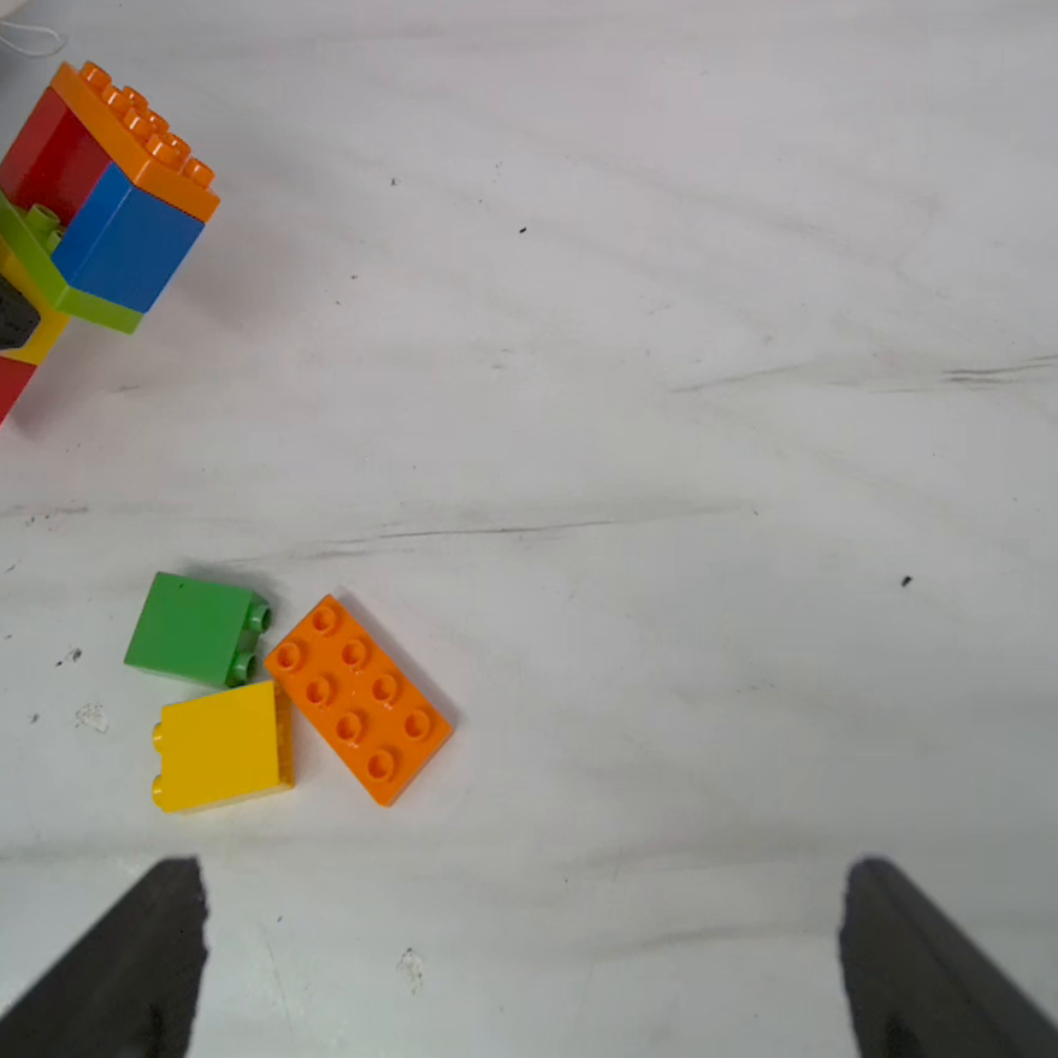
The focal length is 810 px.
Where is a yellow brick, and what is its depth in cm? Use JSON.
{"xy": [223, 738], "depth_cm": 26.4}
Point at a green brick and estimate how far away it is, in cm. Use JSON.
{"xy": [199, 622], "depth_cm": 28.2}
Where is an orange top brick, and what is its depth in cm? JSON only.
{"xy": [126, 125], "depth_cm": 26.9}
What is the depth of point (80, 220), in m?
0.275
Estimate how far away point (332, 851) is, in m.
0.262
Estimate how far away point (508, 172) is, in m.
0.379
